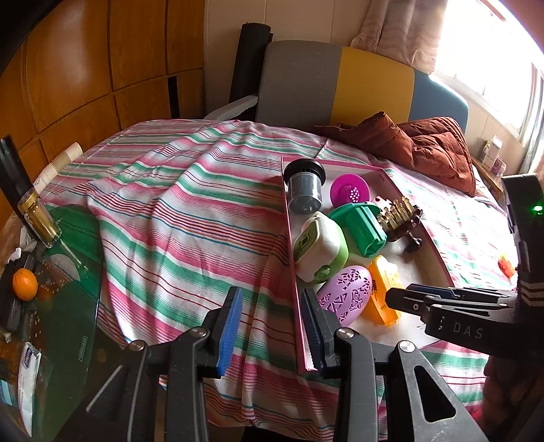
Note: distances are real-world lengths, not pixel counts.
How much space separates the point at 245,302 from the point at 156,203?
0.189m

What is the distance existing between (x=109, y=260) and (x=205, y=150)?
0.298 m

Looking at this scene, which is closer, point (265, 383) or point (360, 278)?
point (265, 383)

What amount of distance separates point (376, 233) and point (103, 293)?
31.7 centimetres

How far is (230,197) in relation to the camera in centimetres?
29.5

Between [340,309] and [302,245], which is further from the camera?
[302,245]

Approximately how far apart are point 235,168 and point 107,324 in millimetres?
307

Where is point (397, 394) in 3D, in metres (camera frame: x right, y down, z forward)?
(0.044, 0.053, 0.046)

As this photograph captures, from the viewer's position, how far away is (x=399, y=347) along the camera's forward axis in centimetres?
6.2

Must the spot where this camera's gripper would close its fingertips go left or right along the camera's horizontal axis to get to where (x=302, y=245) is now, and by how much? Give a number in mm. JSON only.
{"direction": "right", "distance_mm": 29}

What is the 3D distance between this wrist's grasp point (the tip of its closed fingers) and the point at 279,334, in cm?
5.9

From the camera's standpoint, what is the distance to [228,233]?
0.246m

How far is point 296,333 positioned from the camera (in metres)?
0.153

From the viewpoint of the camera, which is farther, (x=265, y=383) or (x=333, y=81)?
(x=333, y=81)

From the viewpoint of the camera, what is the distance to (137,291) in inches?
7.07

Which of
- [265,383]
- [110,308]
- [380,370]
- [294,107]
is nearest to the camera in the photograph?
[380,370]

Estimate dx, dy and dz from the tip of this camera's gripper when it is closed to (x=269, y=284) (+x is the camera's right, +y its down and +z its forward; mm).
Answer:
(0, 9, 63)

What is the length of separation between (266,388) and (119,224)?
271mm

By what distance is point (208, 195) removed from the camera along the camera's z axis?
0.298 metres

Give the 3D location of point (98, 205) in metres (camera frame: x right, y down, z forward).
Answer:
(-0.297, -0.055, 0.267)

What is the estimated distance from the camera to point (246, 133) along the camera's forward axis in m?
0.453

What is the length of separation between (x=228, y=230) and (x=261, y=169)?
151mm

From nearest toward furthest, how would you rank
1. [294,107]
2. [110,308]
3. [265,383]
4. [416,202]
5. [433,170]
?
1. [265,383]
2. [110,308]
3. [416,202]
4. [433,170]
5. [294,107]

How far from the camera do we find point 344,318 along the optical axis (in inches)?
5.99

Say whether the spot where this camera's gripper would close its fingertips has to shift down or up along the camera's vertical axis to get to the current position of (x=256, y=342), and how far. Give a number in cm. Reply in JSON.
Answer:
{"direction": "down", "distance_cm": 5.2}

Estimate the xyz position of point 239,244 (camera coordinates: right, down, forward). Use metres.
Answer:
(-0.035, 0.008, 0.235)

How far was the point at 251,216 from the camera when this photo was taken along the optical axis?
0.269m
